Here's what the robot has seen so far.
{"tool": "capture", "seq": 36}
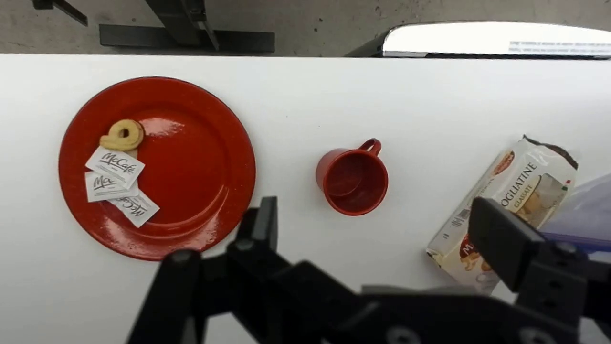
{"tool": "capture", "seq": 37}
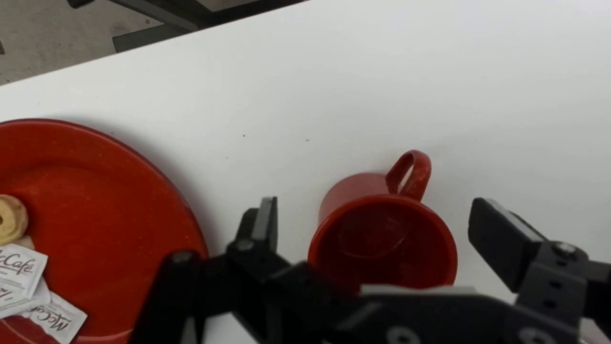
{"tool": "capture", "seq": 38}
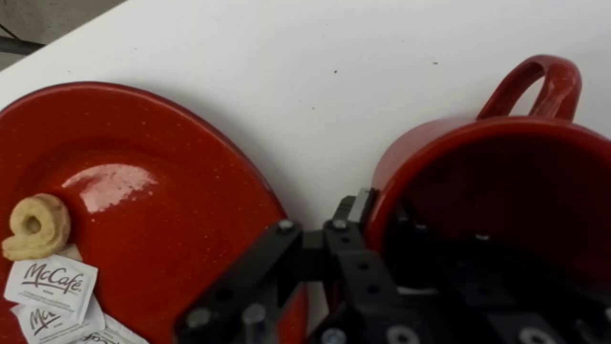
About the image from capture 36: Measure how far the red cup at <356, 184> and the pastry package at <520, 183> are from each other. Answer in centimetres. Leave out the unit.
23.8
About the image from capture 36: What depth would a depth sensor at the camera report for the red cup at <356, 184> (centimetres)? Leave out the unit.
54.9
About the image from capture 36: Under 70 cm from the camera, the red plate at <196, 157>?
yes
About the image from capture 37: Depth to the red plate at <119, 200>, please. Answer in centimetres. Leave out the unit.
30.4
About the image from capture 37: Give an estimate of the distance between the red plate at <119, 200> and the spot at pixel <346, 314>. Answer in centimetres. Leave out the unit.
28.2
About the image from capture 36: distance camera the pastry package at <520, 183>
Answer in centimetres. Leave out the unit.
51.4
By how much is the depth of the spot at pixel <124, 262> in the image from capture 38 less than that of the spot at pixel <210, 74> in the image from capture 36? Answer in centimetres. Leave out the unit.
25.1
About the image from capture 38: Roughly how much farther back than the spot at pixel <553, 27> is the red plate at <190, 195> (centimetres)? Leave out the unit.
5.3
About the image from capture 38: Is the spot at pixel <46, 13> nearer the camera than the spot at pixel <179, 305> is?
no
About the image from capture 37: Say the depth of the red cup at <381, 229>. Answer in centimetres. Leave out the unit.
29.3
